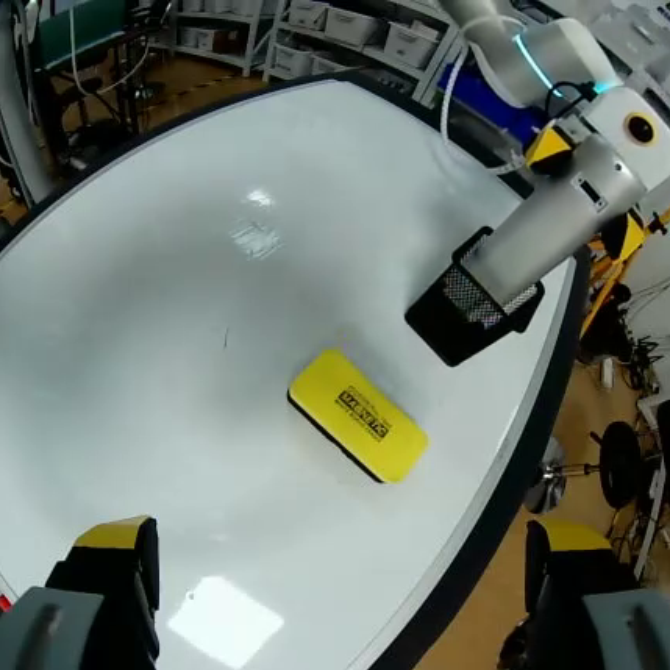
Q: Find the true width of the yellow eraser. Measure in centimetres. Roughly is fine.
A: About 5 centimeters.
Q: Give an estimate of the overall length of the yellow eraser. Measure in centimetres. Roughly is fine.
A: About 11 centimeters.
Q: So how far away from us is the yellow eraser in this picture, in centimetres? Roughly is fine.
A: About 24 centimeters.
